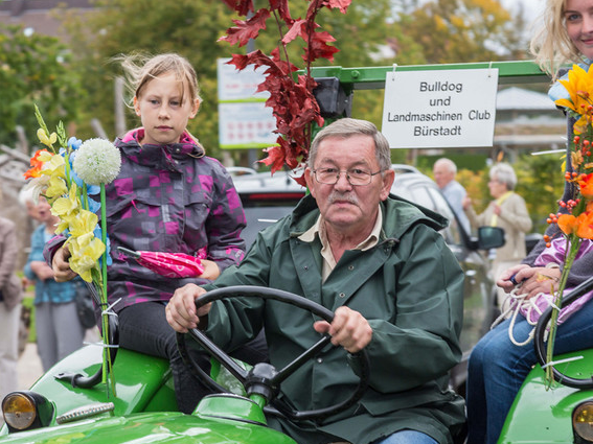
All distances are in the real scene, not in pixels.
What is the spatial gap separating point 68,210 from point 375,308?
3.51ft

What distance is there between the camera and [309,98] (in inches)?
167

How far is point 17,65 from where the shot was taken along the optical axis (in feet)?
49.9

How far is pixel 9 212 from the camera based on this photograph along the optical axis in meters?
22.4

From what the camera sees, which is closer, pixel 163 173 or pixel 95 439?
pixel 95 439

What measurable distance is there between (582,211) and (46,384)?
80.6 inches

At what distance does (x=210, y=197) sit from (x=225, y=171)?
0.21 m

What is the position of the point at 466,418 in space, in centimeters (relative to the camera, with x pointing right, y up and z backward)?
(61, -71, -370)

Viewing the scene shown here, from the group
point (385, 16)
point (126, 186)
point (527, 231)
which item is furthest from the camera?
point (385, 16)

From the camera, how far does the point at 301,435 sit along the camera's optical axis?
3.35m

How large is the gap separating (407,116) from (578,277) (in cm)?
125

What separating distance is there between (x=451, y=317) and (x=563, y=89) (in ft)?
2.83

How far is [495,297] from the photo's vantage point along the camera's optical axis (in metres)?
9.56

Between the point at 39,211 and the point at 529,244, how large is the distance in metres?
5.73

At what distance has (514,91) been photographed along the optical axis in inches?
672

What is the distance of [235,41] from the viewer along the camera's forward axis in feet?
13.3

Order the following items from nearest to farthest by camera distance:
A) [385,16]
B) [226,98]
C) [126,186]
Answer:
[126,186] → [226,98] → [385,16]

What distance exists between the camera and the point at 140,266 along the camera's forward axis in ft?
13.6

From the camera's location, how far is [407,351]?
317 centimetres

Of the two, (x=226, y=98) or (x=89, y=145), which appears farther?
(x=226, y=98)

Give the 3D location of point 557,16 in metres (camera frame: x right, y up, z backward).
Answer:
(0.95, 0.75, -3.73)

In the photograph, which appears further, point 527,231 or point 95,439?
point 527,231

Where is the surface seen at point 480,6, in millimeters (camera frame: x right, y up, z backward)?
(8292, 9707, -46118)
